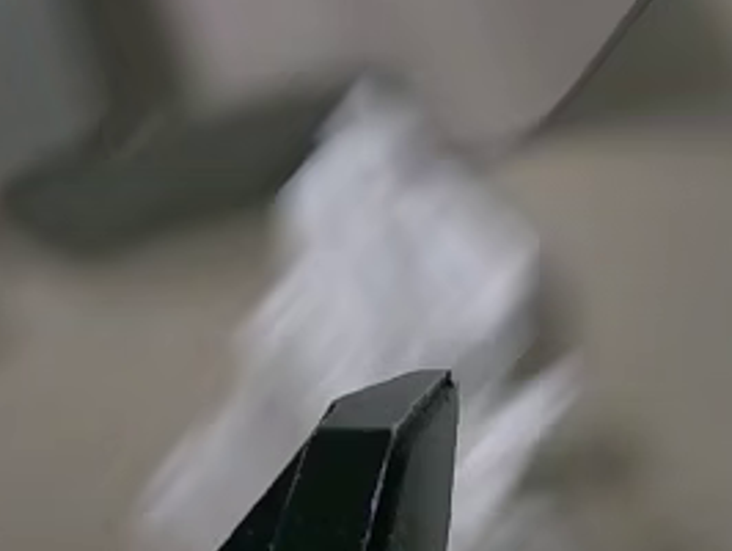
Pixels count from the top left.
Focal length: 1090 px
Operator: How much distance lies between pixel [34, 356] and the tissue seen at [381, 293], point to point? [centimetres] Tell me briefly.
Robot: About 4.8 centimetres, straight-line.
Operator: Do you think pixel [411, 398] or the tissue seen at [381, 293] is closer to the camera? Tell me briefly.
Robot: The nearer one is pixel [411, 398].
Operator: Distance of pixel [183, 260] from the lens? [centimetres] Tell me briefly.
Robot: That's 16.2 centimetres.
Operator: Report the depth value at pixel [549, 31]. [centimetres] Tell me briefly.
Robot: Looks like 18.4 centimetres.
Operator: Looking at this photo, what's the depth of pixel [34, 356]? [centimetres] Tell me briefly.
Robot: It's roughly 15.5 centimetres from the lens.
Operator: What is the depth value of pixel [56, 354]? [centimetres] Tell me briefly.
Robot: Around 15.6 centimetres.
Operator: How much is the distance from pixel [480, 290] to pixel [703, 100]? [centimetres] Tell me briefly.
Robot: approx 5.6 centimetres
